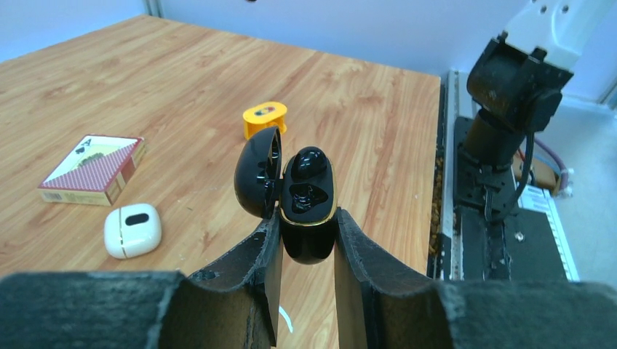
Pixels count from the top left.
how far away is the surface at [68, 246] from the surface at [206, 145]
approx 0.180 m

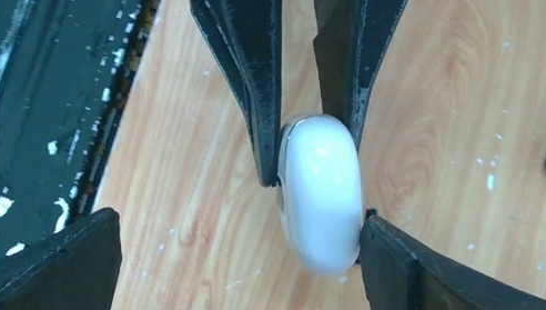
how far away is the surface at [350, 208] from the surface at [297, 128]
approx 0.030 m

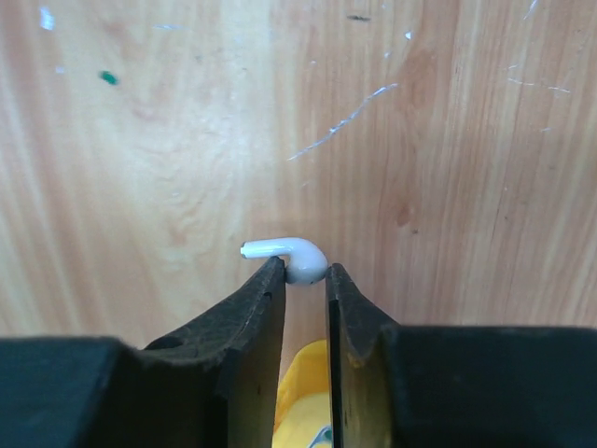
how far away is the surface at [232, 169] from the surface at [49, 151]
approx 0.069 m

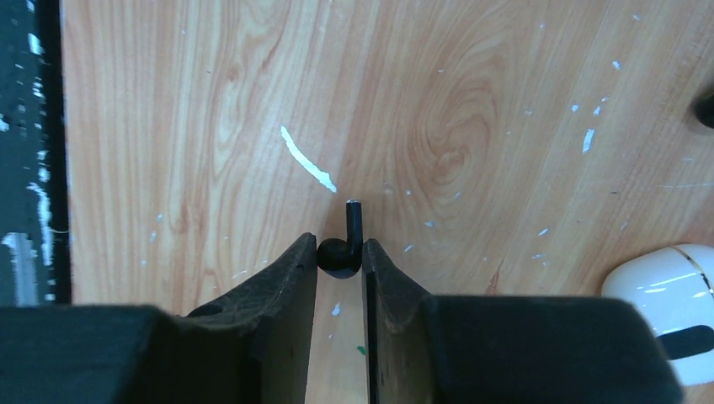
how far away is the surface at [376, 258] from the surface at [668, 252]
approx 0.109 m

